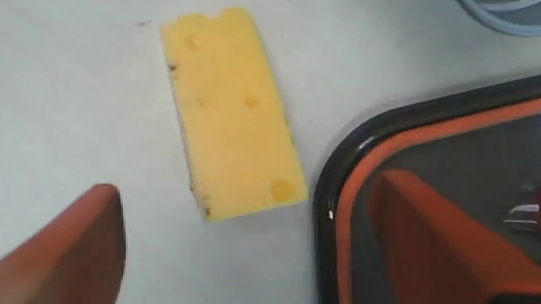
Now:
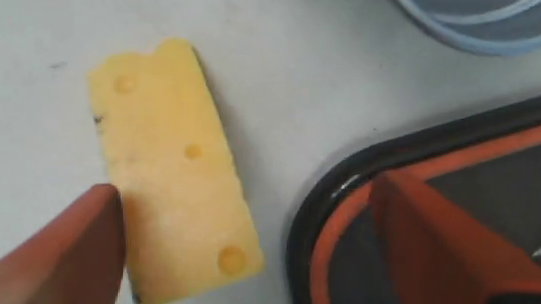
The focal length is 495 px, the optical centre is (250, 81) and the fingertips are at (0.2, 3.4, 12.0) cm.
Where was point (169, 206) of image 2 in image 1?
[231, 143]
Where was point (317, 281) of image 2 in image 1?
[341, 219]
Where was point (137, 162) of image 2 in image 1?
[205, 106]
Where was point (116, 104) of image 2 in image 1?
[187, 56]
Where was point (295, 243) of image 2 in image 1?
[324, 186]
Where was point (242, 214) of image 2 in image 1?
[290, 157]
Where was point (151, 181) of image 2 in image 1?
[217, 122]
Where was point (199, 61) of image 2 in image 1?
[256, 28]
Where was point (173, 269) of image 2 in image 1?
[234, 192]
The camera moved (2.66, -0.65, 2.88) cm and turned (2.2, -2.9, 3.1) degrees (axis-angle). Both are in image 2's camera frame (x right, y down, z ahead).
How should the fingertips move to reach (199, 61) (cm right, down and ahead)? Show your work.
Same point in image 1: (256, 28)
Lens distortion: small
Without the rotation = (256, 28) rotated by (-2.2, 2.9, -3.1) degrees = (279, 46)
Parallax in x = 279 - 199 = 80 px
Pixels from centre = 279 - 250 = 29 px
Depth = (focal length · move right - pixels from centre · move ahead) / parallax = (495 · 2.66 - 29 · 2.88) / 80 = (1316.7 - 83.52) / 80 = 1233.18 / 80 = 15.4 cm
Right of the camera = (x - centre x) · depth / focal length = (199 - 250) · 15.4 / 495 = -1.6 cm
Down from the camera = (y - centre y) · depth / focal length = (61 - 81) · 15.4 / 495 = -0.6 cm
From the fingertips = (right, down, depth) - fingertips = (-1.6, -0.6, 15.4) - (0.2, 3.4, 12.0) = (-1.8, -4.0, 3.4) cm
Between the fingers? no
